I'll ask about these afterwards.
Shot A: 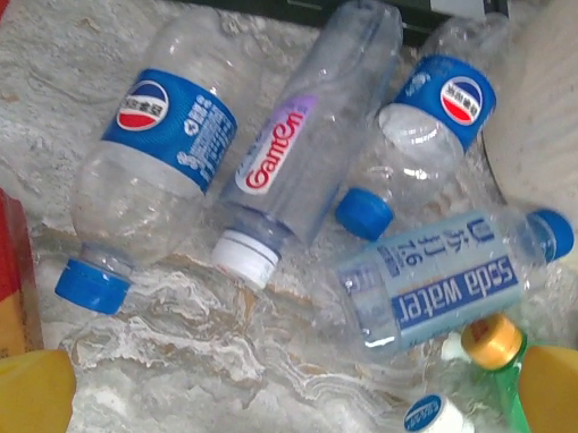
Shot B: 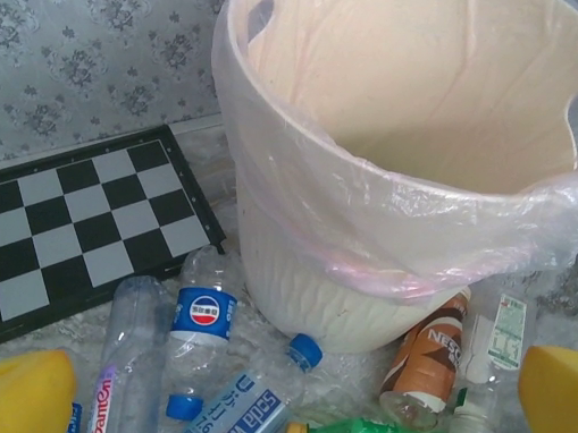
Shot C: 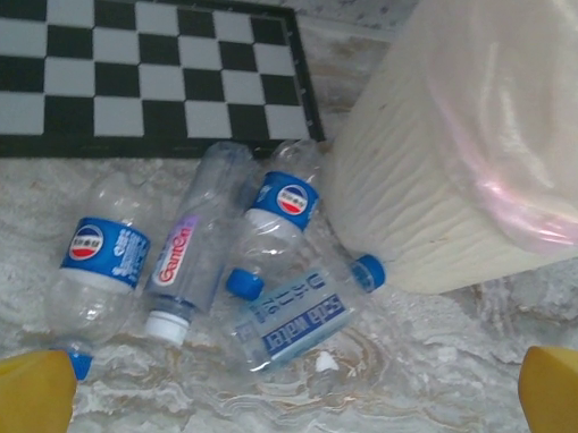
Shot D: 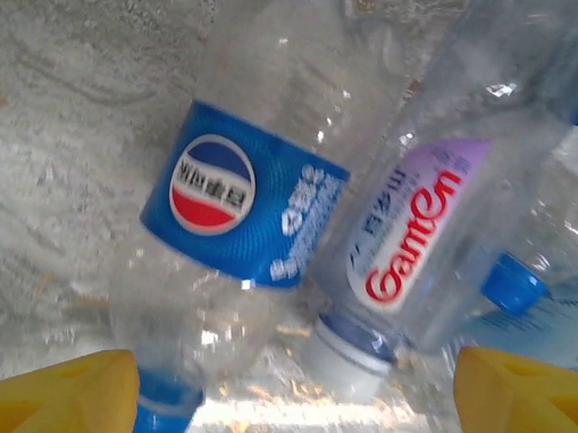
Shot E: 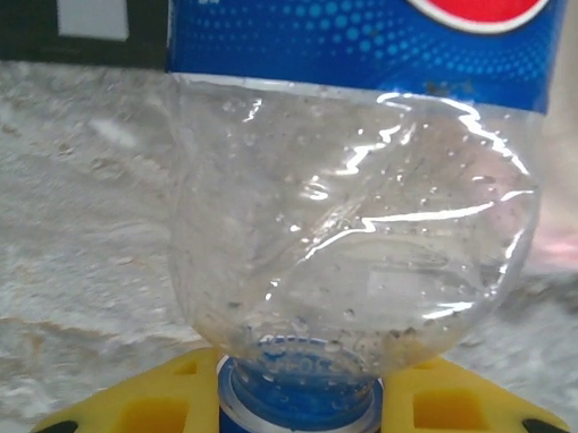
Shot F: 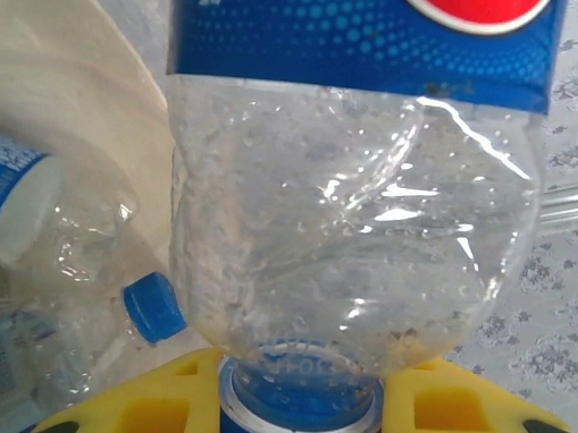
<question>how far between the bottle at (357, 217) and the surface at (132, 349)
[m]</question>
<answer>0.191 meters</answer>
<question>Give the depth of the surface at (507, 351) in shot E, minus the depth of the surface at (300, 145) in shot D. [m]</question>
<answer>0.300 meters</answer>
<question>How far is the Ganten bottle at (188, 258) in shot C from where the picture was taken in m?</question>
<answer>0.350 meters</answer>
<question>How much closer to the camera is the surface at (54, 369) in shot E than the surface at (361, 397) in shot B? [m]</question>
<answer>0.165 meters</answer>
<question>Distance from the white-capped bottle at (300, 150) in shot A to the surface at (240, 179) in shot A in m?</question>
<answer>0.033 meters</answer>
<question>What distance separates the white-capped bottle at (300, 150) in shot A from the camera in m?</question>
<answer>0.223 meters</answer>
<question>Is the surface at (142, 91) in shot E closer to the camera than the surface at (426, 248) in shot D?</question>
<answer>No</answer>
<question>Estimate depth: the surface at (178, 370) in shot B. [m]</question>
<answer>0.398 meters</answer>
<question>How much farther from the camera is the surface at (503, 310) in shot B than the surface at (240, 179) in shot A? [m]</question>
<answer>0.229 meters</answer>
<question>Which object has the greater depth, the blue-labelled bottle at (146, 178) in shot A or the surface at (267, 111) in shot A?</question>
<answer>The surface at (267, 111) in shot A</answer>
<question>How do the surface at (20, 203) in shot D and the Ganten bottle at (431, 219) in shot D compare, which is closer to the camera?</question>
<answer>The Ganten bottle at (431, 219) in shot D</answer>
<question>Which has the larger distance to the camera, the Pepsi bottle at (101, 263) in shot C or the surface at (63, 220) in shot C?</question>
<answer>The surface at (63, 220) in shot C</answer>
